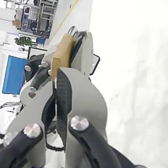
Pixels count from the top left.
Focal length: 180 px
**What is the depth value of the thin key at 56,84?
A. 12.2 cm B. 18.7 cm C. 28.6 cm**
A

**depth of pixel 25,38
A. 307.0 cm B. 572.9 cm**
B

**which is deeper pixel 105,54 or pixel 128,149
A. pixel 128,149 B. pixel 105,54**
B

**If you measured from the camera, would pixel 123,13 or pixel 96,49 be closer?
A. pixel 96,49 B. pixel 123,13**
B

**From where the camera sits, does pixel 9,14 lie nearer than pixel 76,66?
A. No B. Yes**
A

